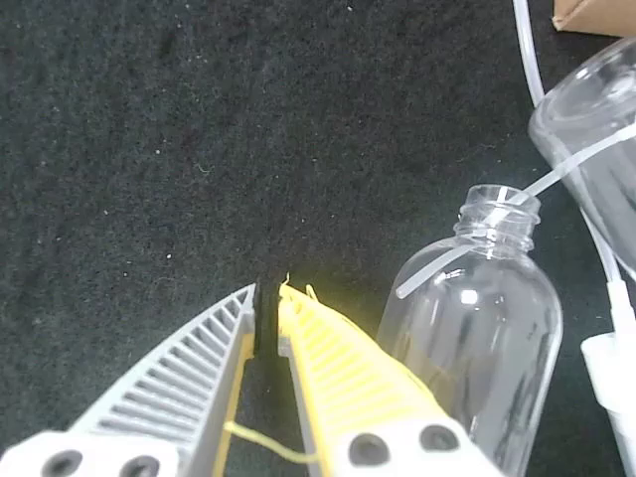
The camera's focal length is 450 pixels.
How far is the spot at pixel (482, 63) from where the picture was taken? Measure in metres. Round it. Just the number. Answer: 0.15
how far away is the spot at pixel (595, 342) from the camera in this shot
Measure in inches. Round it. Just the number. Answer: 5
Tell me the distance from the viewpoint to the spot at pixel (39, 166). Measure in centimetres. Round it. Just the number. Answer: 14
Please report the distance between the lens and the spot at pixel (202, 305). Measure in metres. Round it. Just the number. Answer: 0.14
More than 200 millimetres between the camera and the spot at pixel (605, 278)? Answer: no
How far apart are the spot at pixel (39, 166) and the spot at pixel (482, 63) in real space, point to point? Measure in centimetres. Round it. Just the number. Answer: 14
